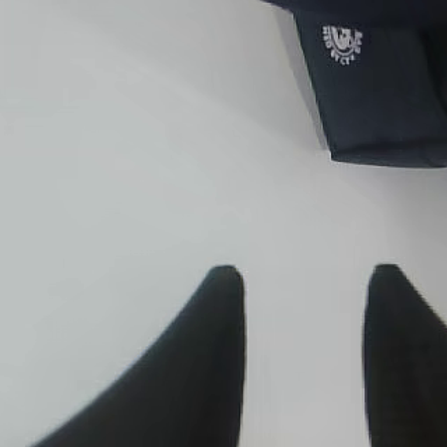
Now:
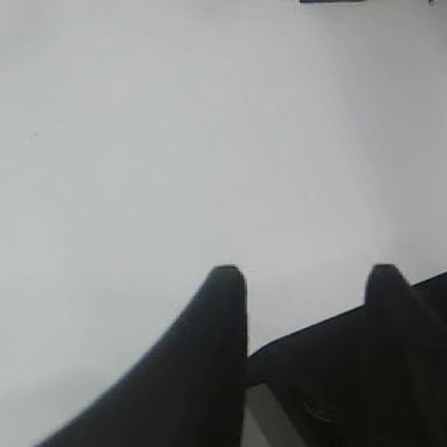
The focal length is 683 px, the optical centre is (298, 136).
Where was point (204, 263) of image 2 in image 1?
hidden
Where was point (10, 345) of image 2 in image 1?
out of view
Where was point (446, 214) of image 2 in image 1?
out of view
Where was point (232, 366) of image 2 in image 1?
on the gripper
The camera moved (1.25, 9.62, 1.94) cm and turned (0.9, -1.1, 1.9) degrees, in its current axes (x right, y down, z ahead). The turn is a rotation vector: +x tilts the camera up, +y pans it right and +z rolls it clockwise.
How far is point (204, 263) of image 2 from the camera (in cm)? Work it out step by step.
Match in image 1: hidden, so can't triangulate
Depth by eye ≈ 35.7 cm
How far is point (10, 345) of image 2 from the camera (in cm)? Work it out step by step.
Match in image 1: out of view, so can't triangulate
Depth by eye ≈ 33.8 cm
